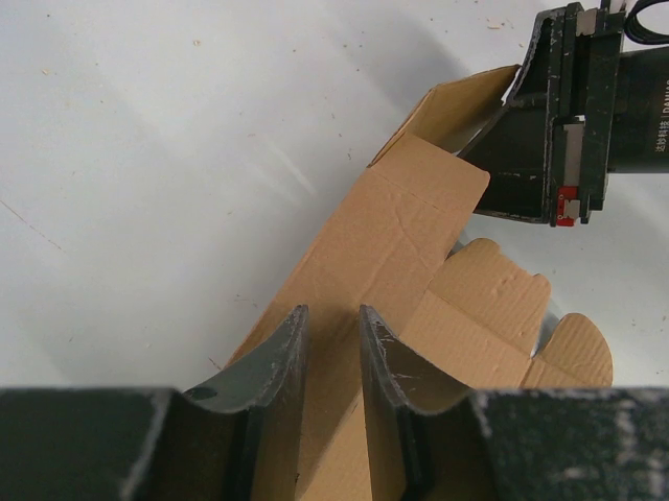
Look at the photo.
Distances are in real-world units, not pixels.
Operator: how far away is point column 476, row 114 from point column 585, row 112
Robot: about 6.5 centimeters
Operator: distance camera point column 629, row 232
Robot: about 29.1 centimeters
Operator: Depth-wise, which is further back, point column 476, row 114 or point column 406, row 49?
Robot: point column 406, row 49
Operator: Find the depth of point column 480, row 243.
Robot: about 26.7 centimeters
